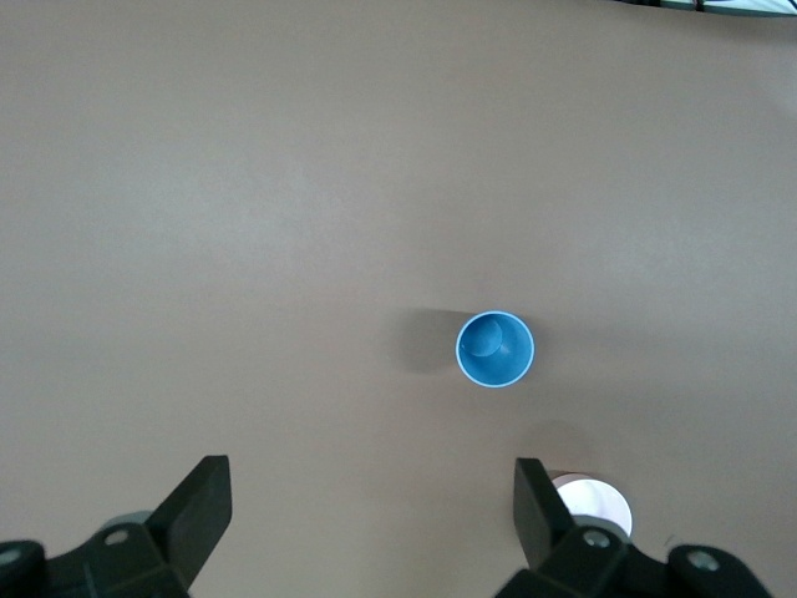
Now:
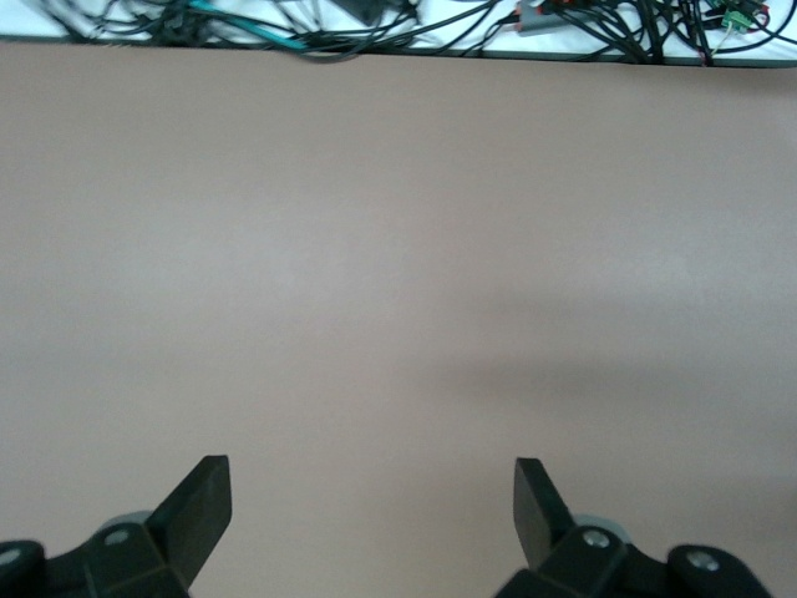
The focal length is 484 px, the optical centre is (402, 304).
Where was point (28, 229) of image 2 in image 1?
[50, 121]
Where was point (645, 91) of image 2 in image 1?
[641, 31]
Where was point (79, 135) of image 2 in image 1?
[105, 32]
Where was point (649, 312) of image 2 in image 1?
[630, 235]
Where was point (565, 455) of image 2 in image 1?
[546, 362]
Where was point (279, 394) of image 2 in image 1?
[286, 292]
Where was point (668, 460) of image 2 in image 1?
[637, 371]
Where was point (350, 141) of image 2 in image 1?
[367, 58]
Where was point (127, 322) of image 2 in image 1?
[145, 216]
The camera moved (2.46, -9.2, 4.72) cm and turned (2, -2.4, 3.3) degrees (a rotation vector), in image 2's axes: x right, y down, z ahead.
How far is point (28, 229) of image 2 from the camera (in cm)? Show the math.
In image 1: (50, 121)
Lens distortion: small
Without the rotation = (50, 121) rotated by (-2, 2.4, -3.3) degrees = (75, 164)
Disparity in y = 164 - 229 = -65 px
Pixels from centre = 164 - 304 = -140 px
Depth = (focal length · move down - pixels from centre · move ahead) / disparity = (484 · (-9.2) - (-140) · 4.72) / (-65) = (-4452.8 - (-660.8)) / (-65) = -3792 / (-65) = 58.3 cm
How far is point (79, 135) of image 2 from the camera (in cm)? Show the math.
In image 1: (105, 32)
Lens distortion: small
Without the rotation = (105, 32) rotated by (-2, 2.4, -3.3) degrees = (123, 76)
Disparity in y = 76 - 135 = -59 px
Pixels from centre = 76 - 304 = -228 px
Depth = (focal length · move down - pixels from centre · move ahead) / disparity = (484 · (-9.2) - (-228) · 4.72) / (-59) = (-4452.8 - (-1076.16)) / (-59) = -3376.64 / (-59) = 57.2 cm
